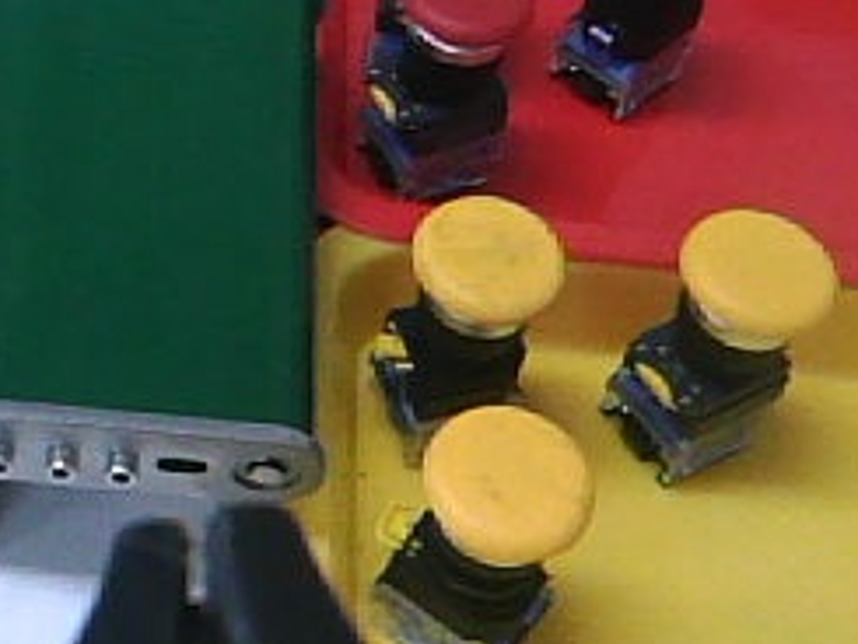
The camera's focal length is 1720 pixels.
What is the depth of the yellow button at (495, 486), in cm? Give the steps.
Physical span: about 3.6 cm
Edges: (425, 486), (590, 486)
Span in pixels = 590 - 425 = 165 px
Distance from the camera = focal length * physical span / span in pixels = 1720 * 3.6 / 165 = 37.5 cm
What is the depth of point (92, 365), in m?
0.399
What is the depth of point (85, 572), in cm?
44.2
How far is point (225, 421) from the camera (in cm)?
39.2
